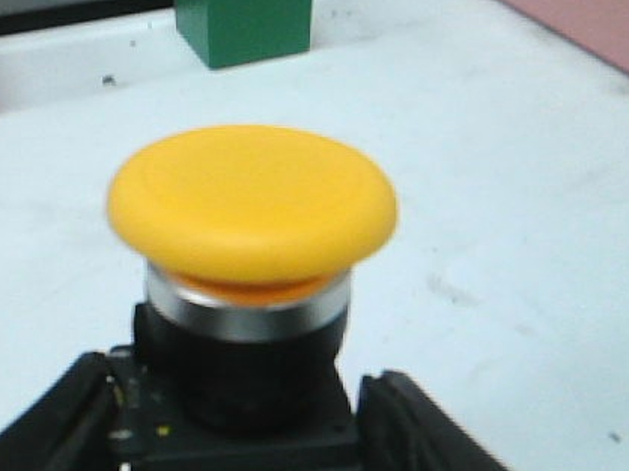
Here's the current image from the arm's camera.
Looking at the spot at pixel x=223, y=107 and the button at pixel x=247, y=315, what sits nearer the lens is the button at pixel x=247, y=315.
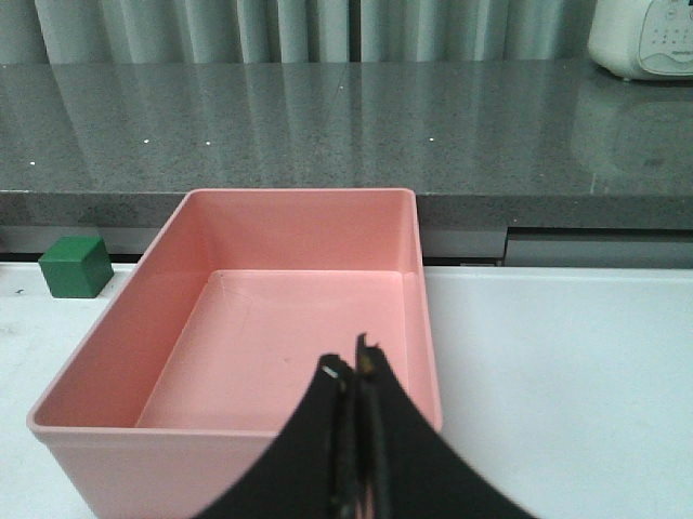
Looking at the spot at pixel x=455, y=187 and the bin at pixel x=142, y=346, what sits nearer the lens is the bin at pixel x=142, y=346.
